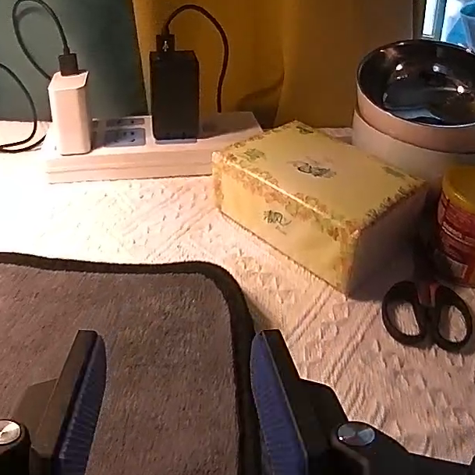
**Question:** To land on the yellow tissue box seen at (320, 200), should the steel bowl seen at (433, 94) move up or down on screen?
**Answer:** down

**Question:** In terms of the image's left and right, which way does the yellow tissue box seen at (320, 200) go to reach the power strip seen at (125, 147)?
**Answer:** left

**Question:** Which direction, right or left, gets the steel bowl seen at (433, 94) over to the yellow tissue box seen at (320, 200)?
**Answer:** left

